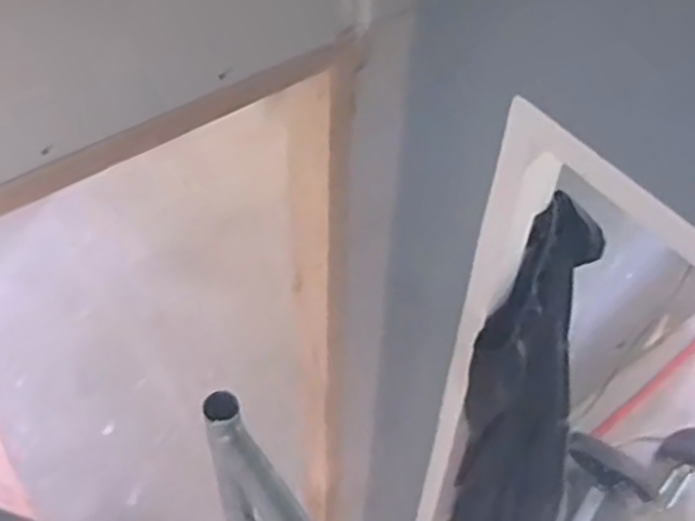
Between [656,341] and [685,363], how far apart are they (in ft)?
0.393

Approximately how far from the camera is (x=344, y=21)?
0.911m

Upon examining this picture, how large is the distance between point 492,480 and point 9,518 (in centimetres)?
158.0

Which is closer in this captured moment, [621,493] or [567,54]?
[567,54]

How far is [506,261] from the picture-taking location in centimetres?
109.0

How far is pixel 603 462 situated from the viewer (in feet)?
8.205

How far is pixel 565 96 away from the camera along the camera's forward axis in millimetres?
911

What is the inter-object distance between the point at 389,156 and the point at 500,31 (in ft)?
0.847

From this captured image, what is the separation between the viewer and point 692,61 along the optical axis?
29.62 inches

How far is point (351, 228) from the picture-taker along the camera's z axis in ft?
3.912

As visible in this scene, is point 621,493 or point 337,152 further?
point 621,493

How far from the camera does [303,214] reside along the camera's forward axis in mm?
1221

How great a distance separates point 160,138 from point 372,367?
0.813 m

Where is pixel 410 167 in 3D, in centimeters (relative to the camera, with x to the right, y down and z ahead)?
(8.8, -12.8, 111.9)

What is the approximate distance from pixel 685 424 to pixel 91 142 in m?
2.430

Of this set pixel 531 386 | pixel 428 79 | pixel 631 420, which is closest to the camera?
pixel 428 79

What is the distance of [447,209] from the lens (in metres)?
1.191

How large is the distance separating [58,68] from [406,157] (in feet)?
1.548

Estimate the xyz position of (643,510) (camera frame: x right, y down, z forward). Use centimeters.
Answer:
(90.7, 76.3, 248.6)

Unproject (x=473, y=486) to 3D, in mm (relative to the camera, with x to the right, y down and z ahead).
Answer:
(251, 446, 1615)

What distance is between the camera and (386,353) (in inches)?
61.37

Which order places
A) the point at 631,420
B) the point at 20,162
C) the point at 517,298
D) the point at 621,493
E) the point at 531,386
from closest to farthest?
1. the point at 20,162
2. the point at 517,298
3. the point at 531,386
4. the point at 621,493
5. the point at 631,420

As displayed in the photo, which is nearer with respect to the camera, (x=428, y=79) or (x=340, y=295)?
(x=428, y=79)
